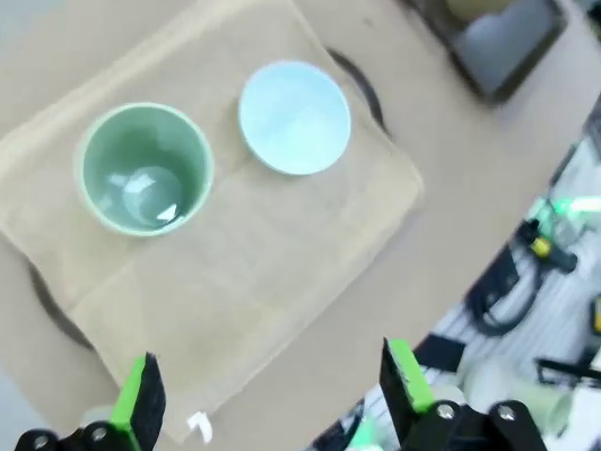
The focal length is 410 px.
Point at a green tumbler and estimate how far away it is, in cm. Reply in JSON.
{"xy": [146, 170], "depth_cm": 40.8}
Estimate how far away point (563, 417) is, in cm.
52.5
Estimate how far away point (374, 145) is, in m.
0.449
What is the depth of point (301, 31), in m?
0.430
